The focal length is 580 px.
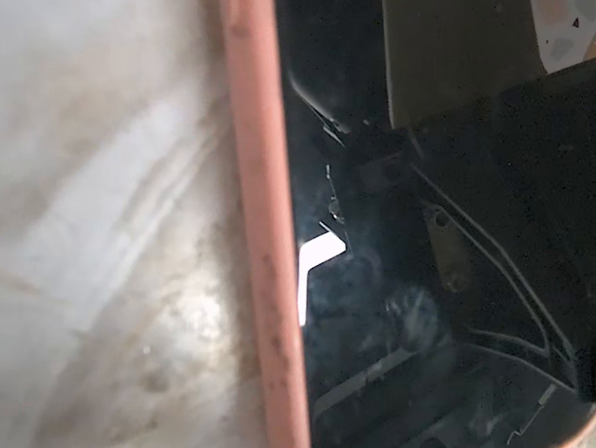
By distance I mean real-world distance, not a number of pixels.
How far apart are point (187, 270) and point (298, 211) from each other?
1.7 cm

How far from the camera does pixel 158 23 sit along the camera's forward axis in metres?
0.068

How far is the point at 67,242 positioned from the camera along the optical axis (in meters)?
0.069

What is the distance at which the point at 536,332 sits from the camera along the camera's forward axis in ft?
0.321

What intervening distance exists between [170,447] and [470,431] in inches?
1.92

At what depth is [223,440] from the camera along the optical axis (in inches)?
3.36

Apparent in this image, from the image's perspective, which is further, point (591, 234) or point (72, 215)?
point (591, 234)

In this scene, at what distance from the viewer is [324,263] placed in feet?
0.245

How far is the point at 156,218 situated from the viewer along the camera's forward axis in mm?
73

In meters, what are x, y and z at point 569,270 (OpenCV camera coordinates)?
(0.047, 0.008, 0.098)

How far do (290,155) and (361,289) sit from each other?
0.021 m

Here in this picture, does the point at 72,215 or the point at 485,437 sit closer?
the point at 72,215

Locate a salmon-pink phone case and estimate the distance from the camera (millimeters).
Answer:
(249,54), 66 millimeters

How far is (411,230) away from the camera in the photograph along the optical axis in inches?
3.15

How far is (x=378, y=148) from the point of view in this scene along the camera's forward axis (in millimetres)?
74

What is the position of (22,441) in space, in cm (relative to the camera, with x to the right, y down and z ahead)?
(-3.2, 2.4, 7.2)

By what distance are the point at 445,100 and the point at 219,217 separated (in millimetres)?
33
